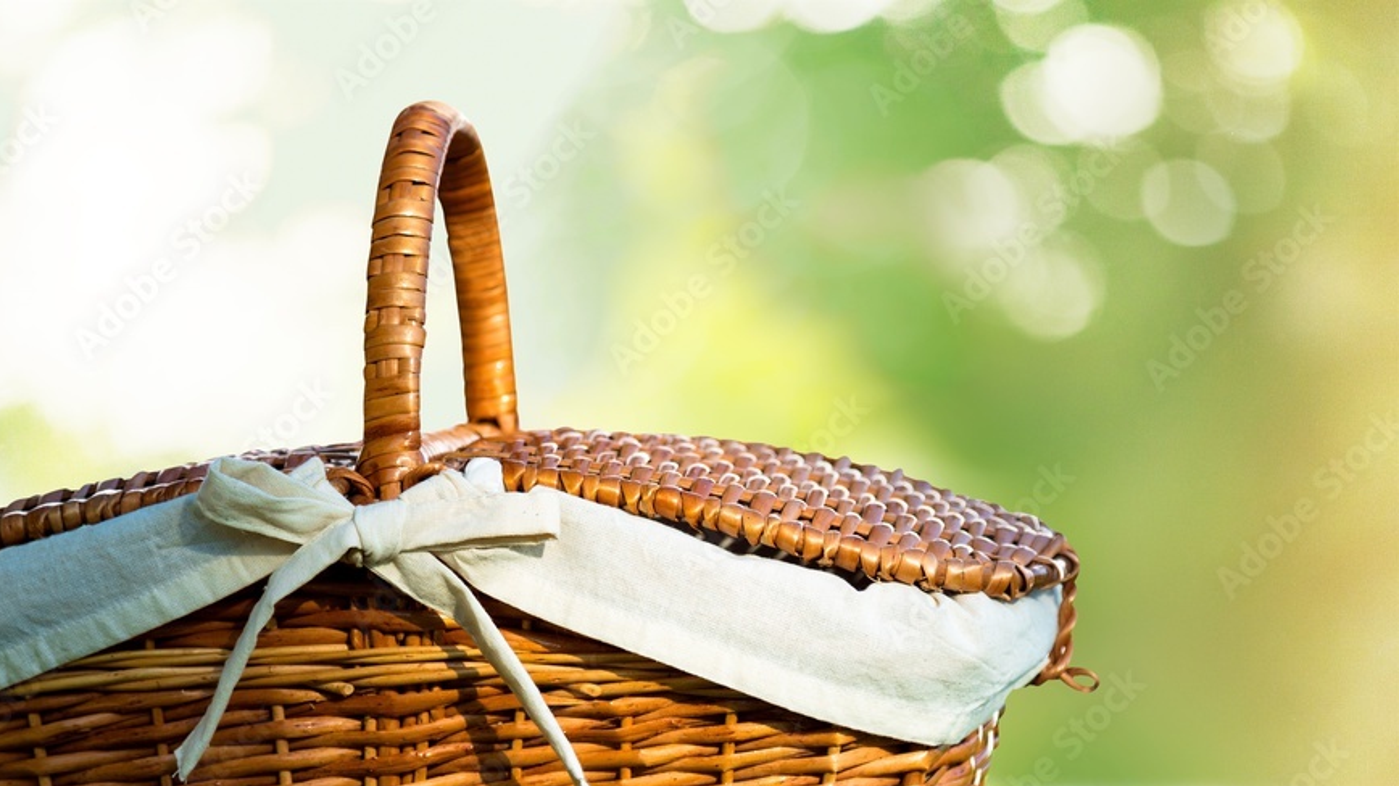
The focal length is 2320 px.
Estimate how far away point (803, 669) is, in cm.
71.9
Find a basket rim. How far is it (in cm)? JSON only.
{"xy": [610, 474], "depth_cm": 73.7}
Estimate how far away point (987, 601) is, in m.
0.744
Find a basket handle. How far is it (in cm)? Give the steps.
Pixel: (400, 290)
Opposite edges: (394, 496), (445, 103)
Apparent span = √((445 - 394)² + (496 - 103)²) = 396 px
True span ≈ 12.4 cm
Depth = focal length × true span / apparent span = 2320 × 12.4 / 396 = 72.6 cm
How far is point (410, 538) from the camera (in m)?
0.702
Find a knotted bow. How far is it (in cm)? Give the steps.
Pixel: (384, 553)
Opposite edges: (197, 511), (555, 537)
Apparent span = √((555 - 197)² + (537 - 511)²) = 359 px
True span ≈ 10.9 cm
Depth = focal length × true span / apparent span = 2320 × 10.9 / 359 = 70.4 cm
